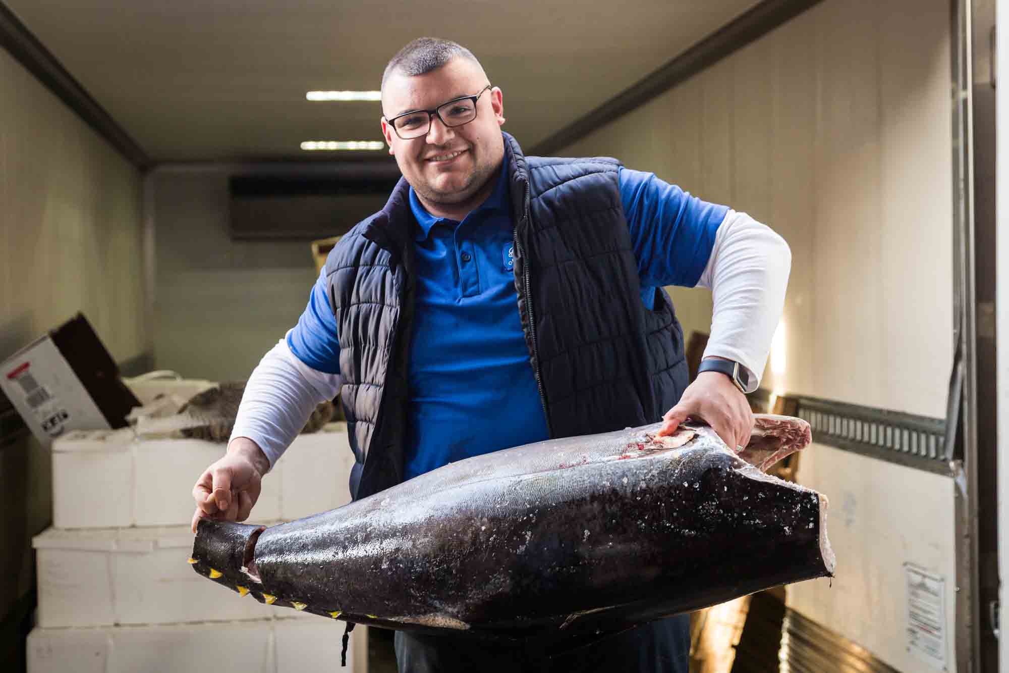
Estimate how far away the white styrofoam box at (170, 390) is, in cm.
368.9
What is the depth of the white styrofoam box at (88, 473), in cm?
256.8
